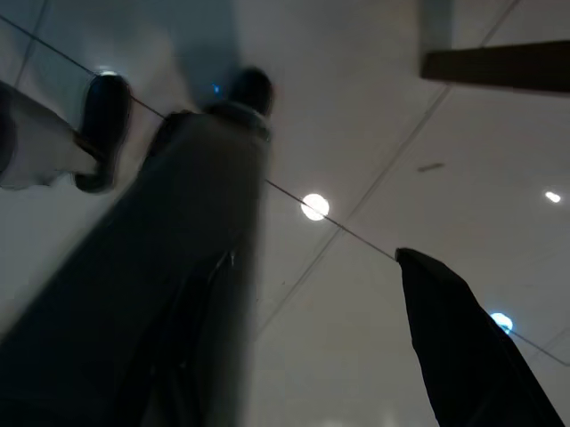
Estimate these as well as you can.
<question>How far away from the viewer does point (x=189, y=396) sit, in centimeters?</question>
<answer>7.5 centimeters.</answer>
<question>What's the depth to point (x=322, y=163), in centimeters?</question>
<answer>64.5 centimeters.</answer>
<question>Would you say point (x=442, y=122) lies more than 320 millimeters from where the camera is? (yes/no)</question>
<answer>Yes.</answer>
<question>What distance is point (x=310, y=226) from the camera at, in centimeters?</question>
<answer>69.3 centimeters.</answer>
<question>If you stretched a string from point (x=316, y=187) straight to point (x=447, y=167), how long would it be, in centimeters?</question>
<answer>24.0 centimeters.</answer>
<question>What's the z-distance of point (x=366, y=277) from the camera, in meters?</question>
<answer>0.737 meters.</answer>
